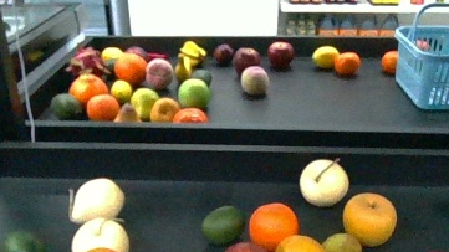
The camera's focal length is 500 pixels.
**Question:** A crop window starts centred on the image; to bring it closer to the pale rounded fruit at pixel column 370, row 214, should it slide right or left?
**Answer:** right

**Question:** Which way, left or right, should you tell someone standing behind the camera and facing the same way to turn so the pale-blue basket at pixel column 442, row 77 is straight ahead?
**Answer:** right

